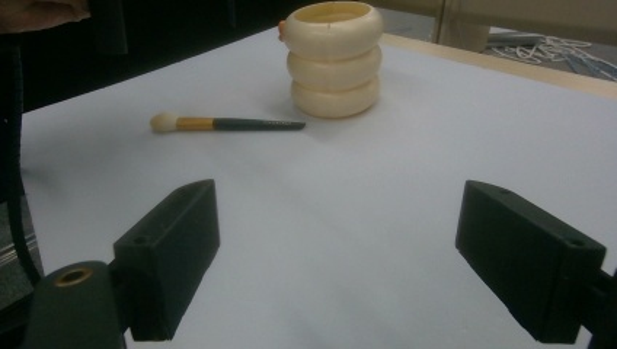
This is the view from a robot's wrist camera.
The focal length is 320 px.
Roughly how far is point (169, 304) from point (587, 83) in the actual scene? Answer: Going straight from point (169, 304) to point (587, 83) covers 20.1 inches.
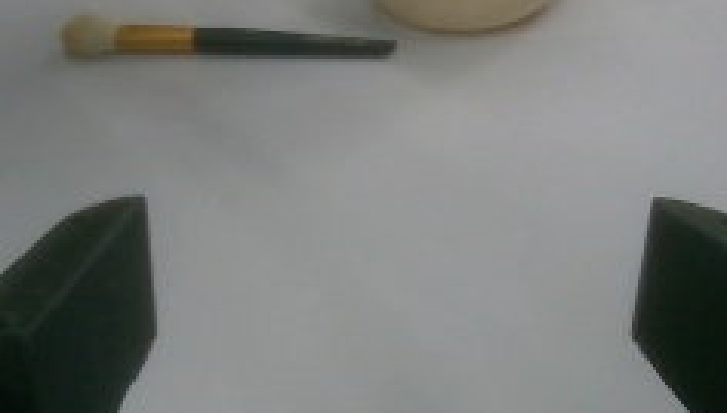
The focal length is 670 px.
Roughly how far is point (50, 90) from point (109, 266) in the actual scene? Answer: Going straight from point (50, 90) to point (109, 266) covers 11.0 inches.
